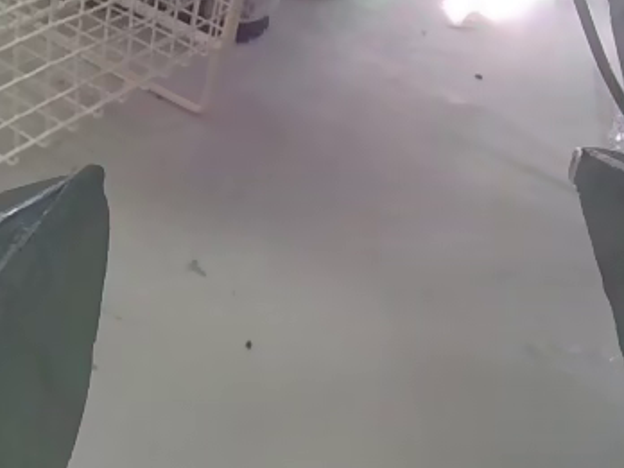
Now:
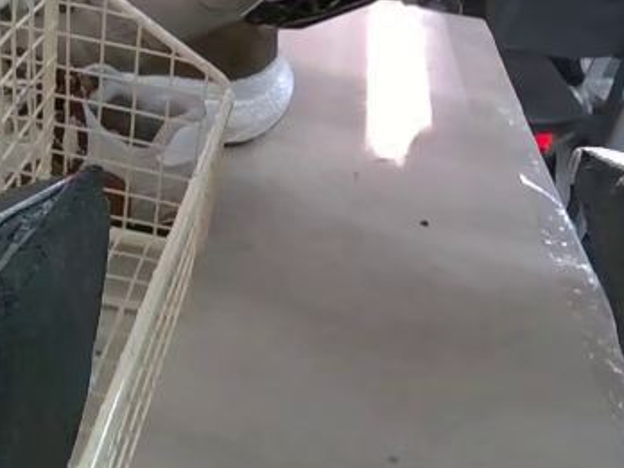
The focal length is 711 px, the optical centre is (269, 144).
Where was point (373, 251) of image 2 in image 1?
[418, 83]
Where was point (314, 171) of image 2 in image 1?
[381, 20]
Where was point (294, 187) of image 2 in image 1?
[358, 27]
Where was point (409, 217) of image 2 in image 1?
[461, 69]
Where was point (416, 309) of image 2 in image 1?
[445, 129]
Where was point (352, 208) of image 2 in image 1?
[408, 52]
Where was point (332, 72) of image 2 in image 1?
out of view
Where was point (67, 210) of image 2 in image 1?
on the gripper
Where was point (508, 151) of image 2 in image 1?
[580, 44]
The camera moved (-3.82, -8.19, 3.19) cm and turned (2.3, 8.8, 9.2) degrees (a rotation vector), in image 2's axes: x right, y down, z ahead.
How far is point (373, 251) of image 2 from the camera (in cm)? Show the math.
Match in image 1: (418, 83)
Lens distortion: small
Corrected for the turn = (418, 83) rotated by (-2.3, -8.8, -9.2) degrees = (298, 99)
Parallax in y = 99 - 251 = -152 px
Pixels from centre = 99 - 144 = -45 px
Depth = (focal length * move down - pixels from centre * move ahead) / parallax = (711 * (-8.19) - (-45) * 3.19) / (-152) = (-5823.09 - (-143.55)) / (-152) = -5679.54 / (-152) = 37.4 cm
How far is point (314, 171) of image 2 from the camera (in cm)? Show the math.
Match in image 1: (381, 20)
Lens distortion: small
Corrected for the turn = (381, 20) rotated by (-2.3, -8.8, -9.2) degrees = (252, 43)
Parallax in y = 43 - 171 = -128 px
Pixels from centre = 43 - 144 = -101 px
Depth = (focal length * move down - pixels from centre * move ahead) / parallax = (711 * (-8.19) - (-101) * 3.19) / (-128) = (-5823.09 - (-322.19)) / (-128) = -5500.9 / (-128) = 43.0 cm
